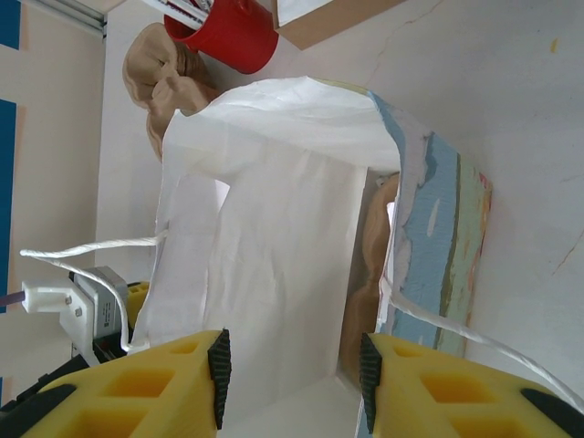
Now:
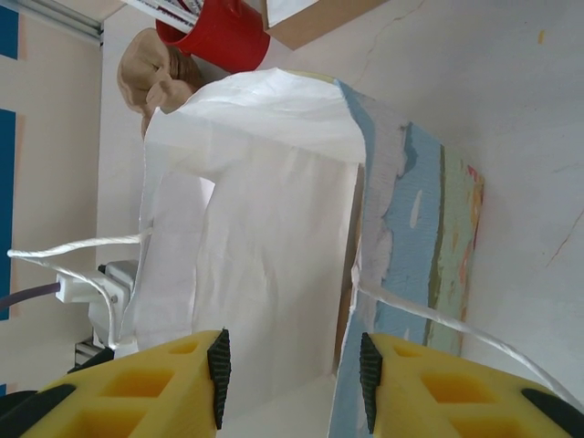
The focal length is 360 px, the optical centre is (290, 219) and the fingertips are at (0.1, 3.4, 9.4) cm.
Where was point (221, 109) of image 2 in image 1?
[240, 112]
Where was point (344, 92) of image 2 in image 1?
[378, 105]
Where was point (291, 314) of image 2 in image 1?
[298, 315]
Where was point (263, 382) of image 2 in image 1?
[269, 384]
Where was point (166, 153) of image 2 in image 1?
[184, 155]
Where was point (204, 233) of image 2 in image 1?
[217, 235]
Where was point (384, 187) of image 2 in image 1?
[406, 197]
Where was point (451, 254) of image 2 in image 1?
[462, 261]
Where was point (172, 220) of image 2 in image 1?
[187, 222]
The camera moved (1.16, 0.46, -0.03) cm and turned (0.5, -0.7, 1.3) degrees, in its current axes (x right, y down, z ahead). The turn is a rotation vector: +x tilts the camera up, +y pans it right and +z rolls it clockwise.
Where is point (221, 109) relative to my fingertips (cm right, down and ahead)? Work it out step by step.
Match in image 1: (240, 112)
Lens distortion: small
Corrected for the turn = (240, 112) rotated by (-0.5, 0.7, -1.3) degrees = (242, 117)
Disparity in x = 242 - 221 = 21 px
Pixels from centre = 242 - 290 = -48 px
Depth = (focal length · move right - pixels from centre · move ahead) / disparity = (360 · 1.16 - (-48) · (-0.03)) / 21 = (417.6 - 1.44) / 21 = 416.16 / 21 = 19.8 cm
Right of the camera = (x - centre x) · depth / focal length = (221 - 290) · 19.8 / 360 = -3.8 cm
Down from the camera = (y - centre y) · depth / focal length = (109 - 219) · 19.8 / 360 = -6.0 cm
From the fingertips = (right, down, depth) - fingertips = (-3.8, -6.0, 19.8) - (0.1, 3.4, 9.4) = (-3.9, -9.4, 10.4) cm
Is that point where the fingertips would close? no
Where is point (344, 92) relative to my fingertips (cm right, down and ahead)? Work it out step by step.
Match in image 1: (378, 105)
Lens distortion: small
Corrected for the turn = (378, 105) rotated by (-0.5, 0.7, -1.3) degrees = (380, 106)
Disparity in x = 380 - 344 = 36 px
Pixels from centre = 380 - 290 = 90 px
Depth = (focal length · move right - pixels from centre · move ahead) / disparity = (360 · 1.16 - 90 · (-0.03)) / 36 = (417.6 - (-2.7)) / 36 = 420.3 / 36 = 11.7 cm
Right of the camera = (x - centre x) · depth / focal length = (344 - 290) · 11.7 / 360 = 1.8 cm
Down from the camera = (y - centre y) · depth / focal length = (92 - 219) · 11.7 / 360 = -4.1 cm
From the fingertips = (right, down, depth) - fingertips = (1.8, -4.1, 11.7) - (0.1, 3.4, 9.4) = (1.7, -7.5, 2.3) cm
Is that point where the fingertips would close? no
